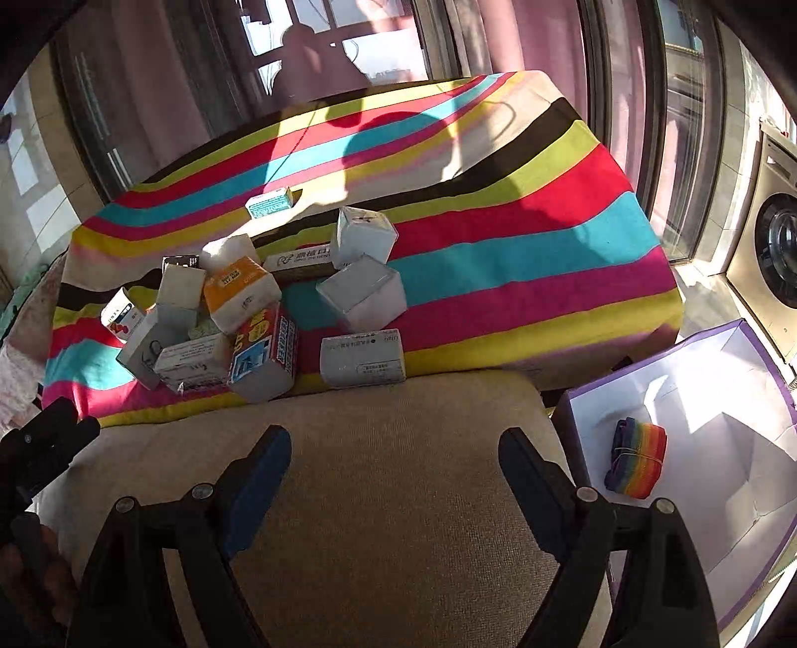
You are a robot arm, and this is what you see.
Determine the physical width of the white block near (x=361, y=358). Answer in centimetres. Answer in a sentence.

The true width of the white block near (x=361, y=358) is 2.7 centimetres.

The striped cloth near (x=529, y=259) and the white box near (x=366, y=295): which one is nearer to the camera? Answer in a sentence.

In this photo, of the striped cloth near (x=529, y=259) and the white box near (x=366, y=295), the one closer to the camera is the white box.

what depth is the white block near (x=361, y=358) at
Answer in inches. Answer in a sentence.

From where the picture was taken, the white block near (x=361, y=358) is about 6.3 inches away.

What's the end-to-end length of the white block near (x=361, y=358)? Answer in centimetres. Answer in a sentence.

Lengthwise, the white block near (x=361, y=358) comes in at around 4.5 centimetres.

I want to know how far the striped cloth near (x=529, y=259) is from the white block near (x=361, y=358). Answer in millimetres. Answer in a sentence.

The distance from the striped cloth near (x=529, y=259) to the white block near (x=361, y=358) is 157 millimetres.

